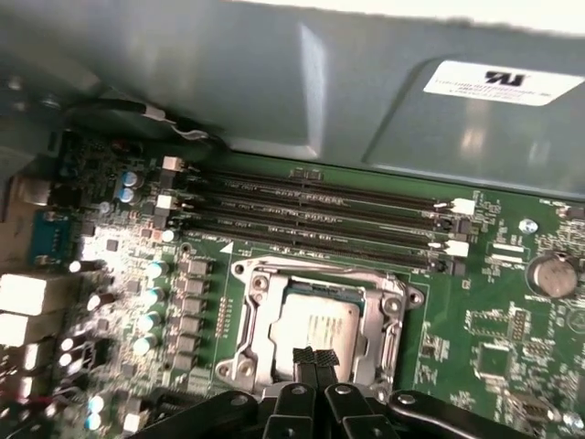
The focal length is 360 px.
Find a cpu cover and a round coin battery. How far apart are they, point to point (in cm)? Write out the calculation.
Cpu cover: at (384, 303), depth ~ 18.6 cm
Round coin battery: at (555, 275), depth ~ 17.9 cm
Gap in the image plane ~ 8.6 cm
Depth gap = 18.6 - 17.9 = 0.7 cm
Distance = sqrt(gap in the image plane**2 + depth gap**2) = sqrt(8.6**2 + 0.7**2) = 8.6 cm
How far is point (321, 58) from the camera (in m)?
0.087
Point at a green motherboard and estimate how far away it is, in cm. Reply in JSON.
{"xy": [494, 339], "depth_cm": 18.7}
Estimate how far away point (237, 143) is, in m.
0.197
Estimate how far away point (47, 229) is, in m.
0.200
